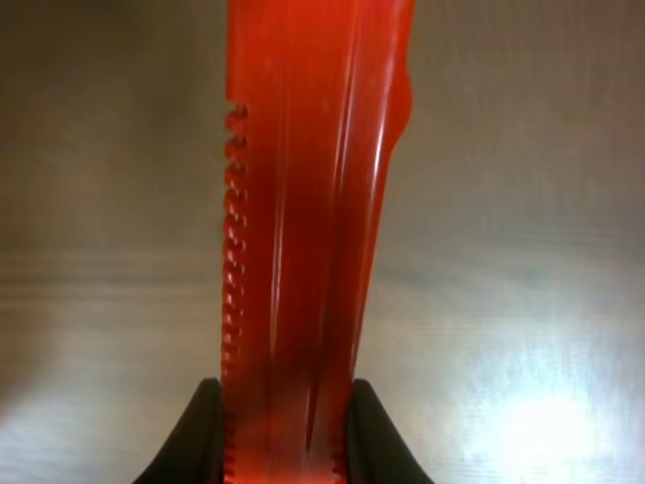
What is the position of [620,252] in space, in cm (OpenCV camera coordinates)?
(13.8, 0.5, 21.2)

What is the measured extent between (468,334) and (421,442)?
0.222ft

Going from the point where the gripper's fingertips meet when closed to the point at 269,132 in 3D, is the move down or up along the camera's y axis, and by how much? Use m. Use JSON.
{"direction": "up", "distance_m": 0.051}

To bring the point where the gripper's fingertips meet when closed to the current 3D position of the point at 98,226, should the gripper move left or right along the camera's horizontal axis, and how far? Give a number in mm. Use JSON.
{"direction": "left", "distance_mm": 111}

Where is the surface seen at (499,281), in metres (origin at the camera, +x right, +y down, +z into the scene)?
(0.085, 0.019, 0.219)

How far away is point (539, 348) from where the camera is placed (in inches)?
8.87

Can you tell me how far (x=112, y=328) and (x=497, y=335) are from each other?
206 mm

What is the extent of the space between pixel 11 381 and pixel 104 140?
16.1cm

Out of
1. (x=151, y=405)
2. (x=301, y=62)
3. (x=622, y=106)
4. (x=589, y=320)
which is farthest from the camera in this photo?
(x=151, y=405)

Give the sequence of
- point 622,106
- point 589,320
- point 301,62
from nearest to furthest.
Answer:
point 301,62, point 622,106, point 589,320

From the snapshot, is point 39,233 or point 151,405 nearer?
point 39,233

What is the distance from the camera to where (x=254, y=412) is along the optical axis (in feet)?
0.267

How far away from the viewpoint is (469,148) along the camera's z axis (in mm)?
205

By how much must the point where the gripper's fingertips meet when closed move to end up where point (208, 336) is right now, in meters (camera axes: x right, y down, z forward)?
(-0.054, 0.017, 0.140)

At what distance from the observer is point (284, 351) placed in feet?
0.254

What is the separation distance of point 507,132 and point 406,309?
96 millimetres

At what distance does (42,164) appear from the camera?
8.56 inches

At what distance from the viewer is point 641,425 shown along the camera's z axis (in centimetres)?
23.2

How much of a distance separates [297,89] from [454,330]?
7.39 inches

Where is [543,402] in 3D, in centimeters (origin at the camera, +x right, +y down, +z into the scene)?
(11.3, 8.2, 23.2)

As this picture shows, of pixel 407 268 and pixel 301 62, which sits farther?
pixel 407 268

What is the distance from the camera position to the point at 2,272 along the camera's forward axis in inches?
9.16

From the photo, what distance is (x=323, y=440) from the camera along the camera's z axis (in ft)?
0.274

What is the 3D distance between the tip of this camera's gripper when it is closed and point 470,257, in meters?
0.148

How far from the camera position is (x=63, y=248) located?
227 mm

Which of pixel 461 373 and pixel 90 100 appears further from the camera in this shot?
pixel 461 373

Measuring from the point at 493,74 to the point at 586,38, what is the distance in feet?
0.128
